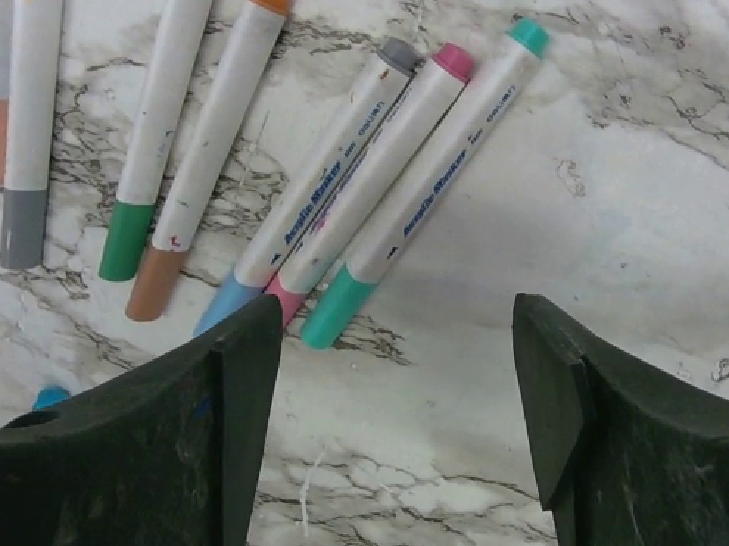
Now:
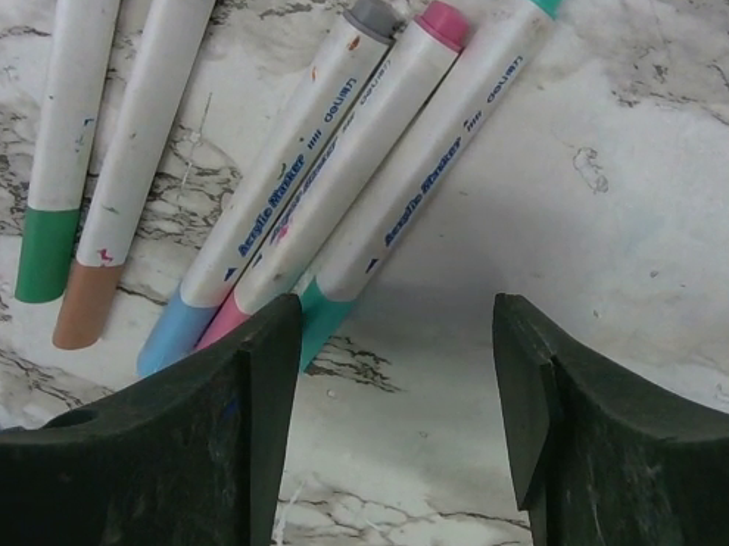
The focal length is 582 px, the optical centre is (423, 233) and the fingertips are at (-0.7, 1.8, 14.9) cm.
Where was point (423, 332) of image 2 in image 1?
[434, 313]
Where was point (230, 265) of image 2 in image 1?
[276, 251]
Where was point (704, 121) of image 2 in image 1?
[661, 140]
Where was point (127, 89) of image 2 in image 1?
[203, 107]
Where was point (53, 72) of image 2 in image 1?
[148, 93]
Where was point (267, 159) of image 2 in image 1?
[311, 164]
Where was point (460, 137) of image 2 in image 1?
[465, 149]
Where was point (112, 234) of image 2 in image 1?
[182, 224]
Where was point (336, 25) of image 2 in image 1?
[370, 61]
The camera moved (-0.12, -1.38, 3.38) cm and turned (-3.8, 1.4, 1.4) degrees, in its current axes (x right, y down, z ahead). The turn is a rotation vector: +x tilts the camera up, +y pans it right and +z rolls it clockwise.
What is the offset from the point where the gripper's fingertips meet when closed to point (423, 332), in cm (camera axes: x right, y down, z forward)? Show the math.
Same point in image 1: (434, 313)
Lens distortion: small
Without the rotation = (434, 313) rotated by (3.8, -1.4, -1.4) degrees = (421, 274)
Disparity in y = 274 − 332 = -58 px
Pixels from centre = 274 − 233 = 41 px
Depth = (focal length × move down − pixels from centre × move ahead) / disparity = (582 × (-1.38) − 41 × 3.38) / (-58) = (-803.16 − 138.58) / (-58) = -941.74 / (-58) = 16.2 cm
Right of the camera = (x − centre x) × depth / focal length = (423 − 423) × 16.2 / 582 = 0.0 cm
Down from the camera = (y − centre y) × depth / focal length = (332 − 233) × 16.2 / 582 = 2.8 cm
From the fingertips = (right, down, depth) − fingertips = (0.0, 2.8, 16.2) − (-0.7, 1.8, 14.9) = (0.7, 1.0, 1.3) cm
Between the fingers? maybe
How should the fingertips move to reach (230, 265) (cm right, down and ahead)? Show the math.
Same point in image 1: (276, 251)
Lens distortion: small
Without the rotation = (276, 251) rotated by (3.8, -1.4, -1.4) degrees = (261, 216)
Disparity in y = 216 − 265 = -49 px
Pixels from centre = 216 − 233 = -17 px
Depth = (focal length × move down − pixels from centre × move ahead) / disparity = (582 × (-1.38) − (-17) × 3.38) / (-49) = (-803.16 − (-57.46)) / (-49) = -745.7 / (-49) = 15.2 cm
Right of the camera = (x − centre x) × depth / focal length = (230 − 423) × 15.2 / 582 = -5.0 cm
Down from the camera = (y − centre y) × depth / focal length = (265 − 233) × 15.2 / 582 = 0.8 cm
From the fingertips = (right, down, depth) − fingertips = (-5.0, 0.8, 15.2) − (-0.7, 1.8, 14.9) = (-4.3, -1.0, 0.3) cm
Between the fingers? maybe
